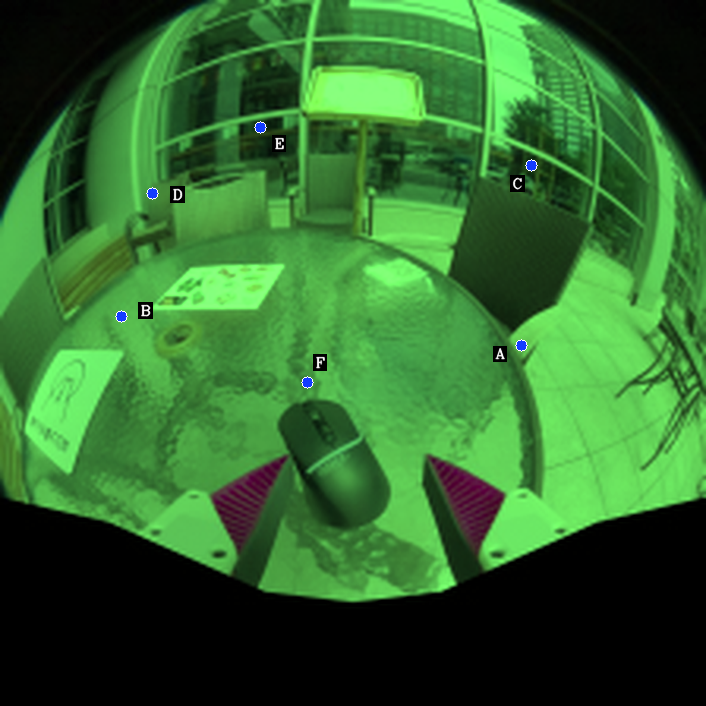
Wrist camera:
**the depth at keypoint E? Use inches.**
80.2 inches

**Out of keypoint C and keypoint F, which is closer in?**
keypoint F

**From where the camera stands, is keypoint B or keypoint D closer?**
keypoint B

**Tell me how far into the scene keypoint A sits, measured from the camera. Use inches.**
19.2 inches

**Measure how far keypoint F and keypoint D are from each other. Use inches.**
126.4 inches

